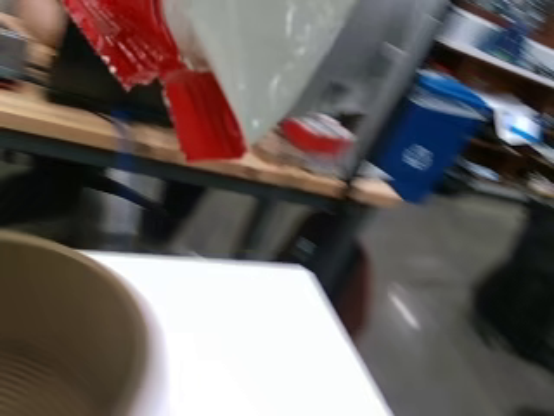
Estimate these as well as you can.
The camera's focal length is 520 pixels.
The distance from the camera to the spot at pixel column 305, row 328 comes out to 546 mm.
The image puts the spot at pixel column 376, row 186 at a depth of 1192 mm.
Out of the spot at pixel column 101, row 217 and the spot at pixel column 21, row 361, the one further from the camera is the spot at pixel column 101, row 217.
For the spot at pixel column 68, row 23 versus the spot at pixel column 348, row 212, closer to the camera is the spot at pixel column 68, row 23.
